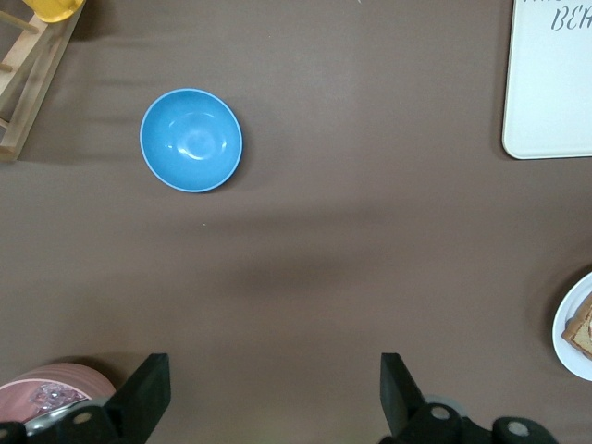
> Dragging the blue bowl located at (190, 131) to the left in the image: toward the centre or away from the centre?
away from the centre
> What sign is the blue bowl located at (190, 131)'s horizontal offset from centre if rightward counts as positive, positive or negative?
negative
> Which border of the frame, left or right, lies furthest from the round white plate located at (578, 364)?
left
